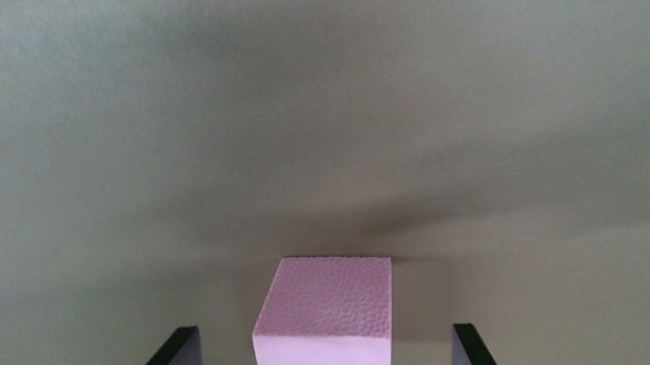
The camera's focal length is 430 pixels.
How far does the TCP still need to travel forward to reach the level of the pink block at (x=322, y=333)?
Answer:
15 mm
